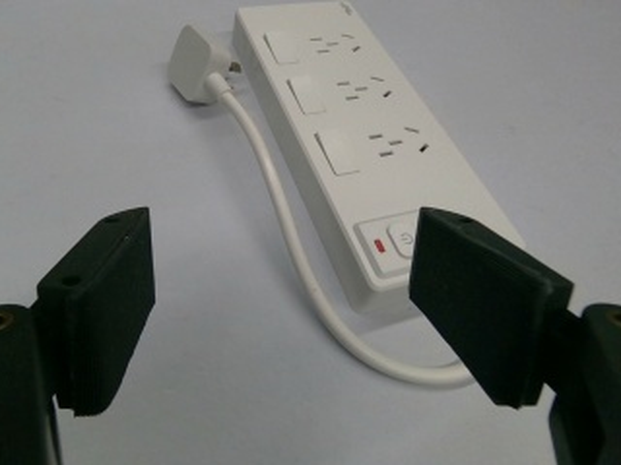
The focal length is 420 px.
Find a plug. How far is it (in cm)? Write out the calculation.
Pixel: (200, 59)
Endpoints: (179, 91), (216, 42)
Size in the image = sqrt((216 - 179)**2 + (91 - 42)**2) = 61 px
Actual size ~ 3.8 cm
Distance = focal length * actual size / size in the image = 420 * 3.8 / 61 = 26.2 cm
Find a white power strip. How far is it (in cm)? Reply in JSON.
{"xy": [377, 163], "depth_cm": 22.0}
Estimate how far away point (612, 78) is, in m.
0.333
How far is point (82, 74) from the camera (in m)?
0.267
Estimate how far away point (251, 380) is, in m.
0.178
